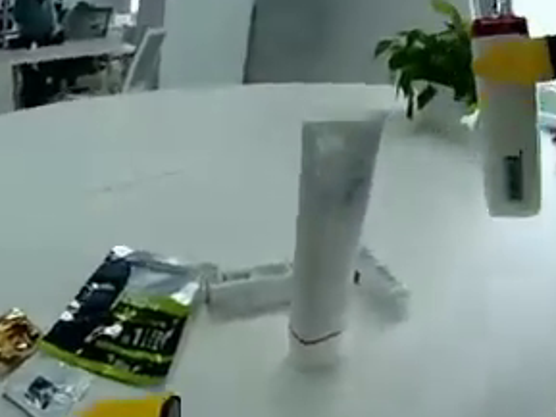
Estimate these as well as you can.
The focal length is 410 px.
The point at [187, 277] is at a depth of 0.39 metres.
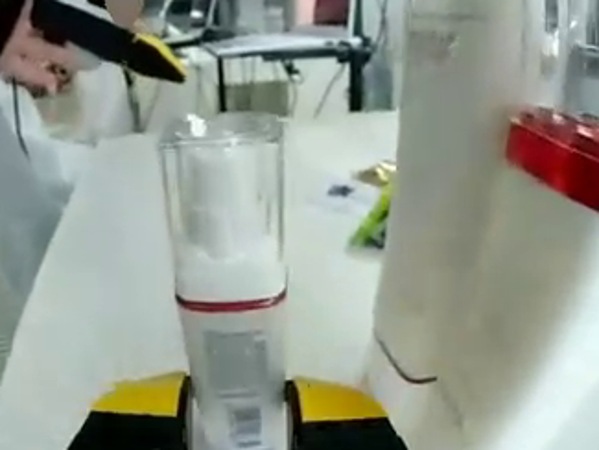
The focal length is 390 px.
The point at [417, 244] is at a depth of 0.12 metres.
